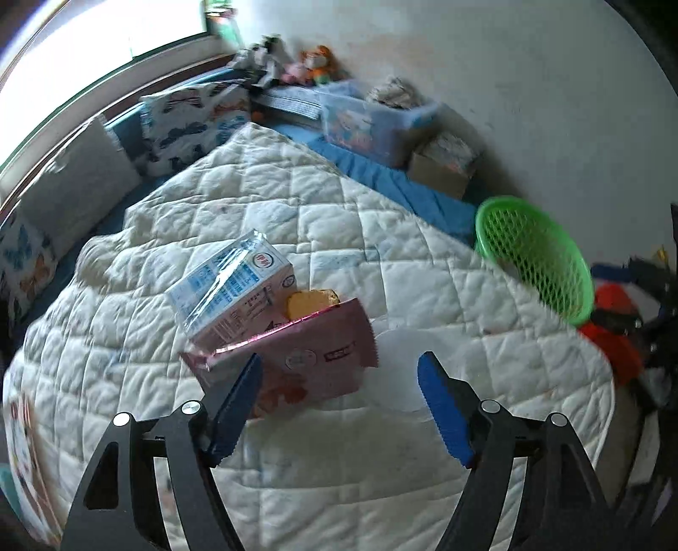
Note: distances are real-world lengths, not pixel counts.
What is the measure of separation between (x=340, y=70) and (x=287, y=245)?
4.054 feet

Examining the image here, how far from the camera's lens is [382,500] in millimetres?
150

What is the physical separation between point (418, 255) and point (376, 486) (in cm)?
23.0

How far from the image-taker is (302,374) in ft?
0.54

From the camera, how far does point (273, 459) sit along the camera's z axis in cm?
16.7

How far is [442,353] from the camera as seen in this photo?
21.7 cm

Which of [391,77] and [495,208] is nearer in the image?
[495,208]

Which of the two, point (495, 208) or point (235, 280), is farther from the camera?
point (495, 208)

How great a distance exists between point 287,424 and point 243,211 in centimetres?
25.8

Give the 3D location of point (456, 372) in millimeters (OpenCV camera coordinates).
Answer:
(105, 75, 207)

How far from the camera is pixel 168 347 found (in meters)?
0.21

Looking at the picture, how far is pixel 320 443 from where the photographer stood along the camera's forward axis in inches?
6.94

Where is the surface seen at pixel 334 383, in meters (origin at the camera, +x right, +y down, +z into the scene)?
(-0.002, 0.067, 0.174)

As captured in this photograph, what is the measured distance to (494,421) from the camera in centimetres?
6.4

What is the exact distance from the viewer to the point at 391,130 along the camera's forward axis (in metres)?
0.77

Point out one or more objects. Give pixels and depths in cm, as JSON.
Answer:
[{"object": "pink wrapper", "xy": [305, 352], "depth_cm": 15.8}]

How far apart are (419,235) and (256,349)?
22.4cm

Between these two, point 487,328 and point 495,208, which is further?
point 495,208
